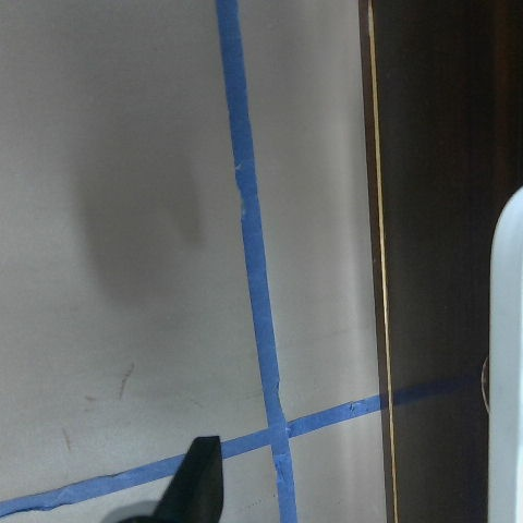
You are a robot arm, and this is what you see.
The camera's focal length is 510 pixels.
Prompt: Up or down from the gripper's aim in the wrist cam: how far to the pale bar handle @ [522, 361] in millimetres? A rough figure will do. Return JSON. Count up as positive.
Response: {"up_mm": 38}

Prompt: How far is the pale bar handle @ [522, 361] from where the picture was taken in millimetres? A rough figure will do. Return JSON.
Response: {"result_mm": 122}

